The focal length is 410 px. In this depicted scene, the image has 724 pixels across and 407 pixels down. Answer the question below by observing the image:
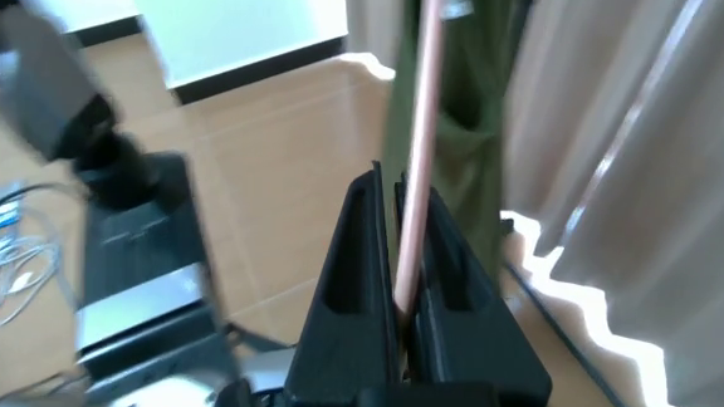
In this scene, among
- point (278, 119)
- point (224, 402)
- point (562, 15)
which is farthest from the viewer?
point (278, 119)

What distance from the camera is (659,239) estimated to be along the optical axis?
829 mm

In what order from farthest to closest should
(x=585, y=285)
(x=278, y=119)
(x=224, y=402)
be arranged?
(x=278, y=119) → (x=585, y=285) → (x=224, y=402)

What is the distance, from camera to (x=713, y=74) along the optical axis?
0.58 metres

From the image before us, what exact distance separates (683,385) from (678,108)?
644mm

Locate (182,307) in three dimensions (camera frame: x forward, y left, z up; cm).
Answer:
(43.4, 19.2, -11.1)

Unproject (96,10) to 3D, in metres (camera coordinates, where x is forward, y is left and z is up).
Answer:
(2.002, 1.328, 0.965)

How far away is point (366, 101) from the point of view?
1.66 metres

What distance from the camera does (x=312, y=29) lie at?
1.84 meters

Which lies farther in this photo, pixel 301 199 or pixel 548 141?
pixel 301 199

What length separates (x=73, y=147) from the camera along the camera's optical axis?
0.39 metres

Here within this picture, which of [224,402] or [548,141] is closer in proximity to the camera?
[224,402]

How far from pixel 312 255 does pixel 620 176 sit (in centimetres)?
84.3

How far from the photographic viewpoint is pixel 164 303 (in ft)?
1.43

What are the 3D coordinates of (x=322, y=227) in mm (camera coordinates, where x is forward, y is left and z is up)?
(1325, 127, -80)

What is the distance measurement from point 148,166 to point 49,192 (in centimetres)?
131.5

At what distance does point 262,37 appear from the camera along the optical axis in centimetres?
176.8

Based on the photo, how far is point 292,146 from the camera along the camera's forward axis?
1.57 metres

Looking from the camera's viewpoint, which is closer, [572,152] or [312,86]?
[572,152]

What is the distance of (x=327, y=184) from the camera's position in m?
1.43

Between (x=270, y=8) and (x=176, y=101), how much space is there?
610 millimetres

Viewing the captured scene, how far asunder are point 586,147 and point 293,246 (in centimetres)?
86.2

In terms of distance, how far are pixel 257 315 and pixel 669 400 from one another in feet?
3.37
